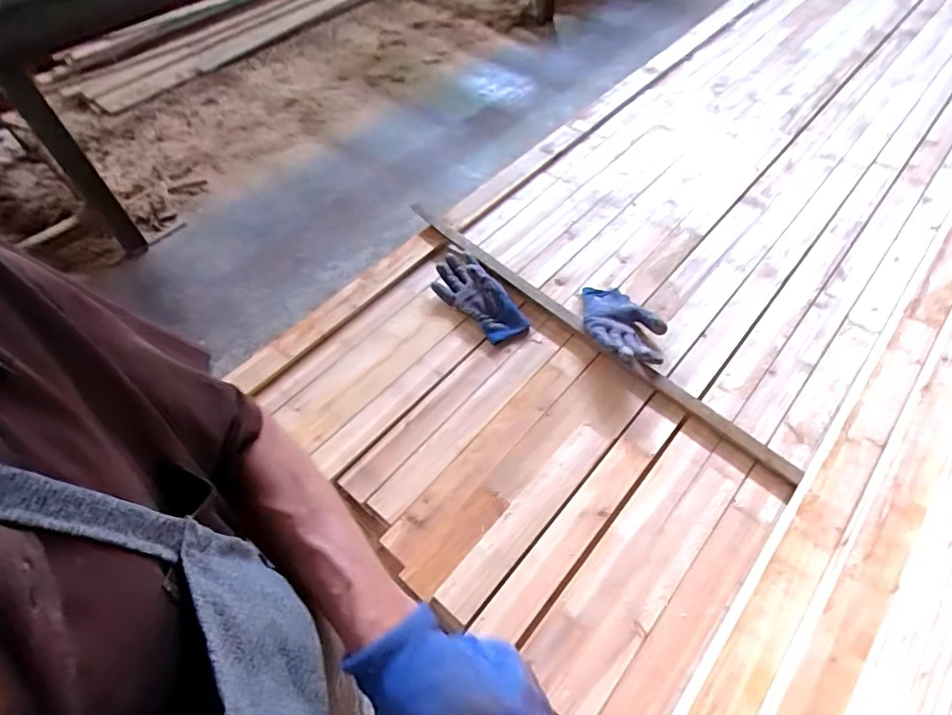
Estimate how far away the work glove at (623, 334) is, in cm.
91.7
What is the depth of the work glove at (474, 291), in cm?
97.3
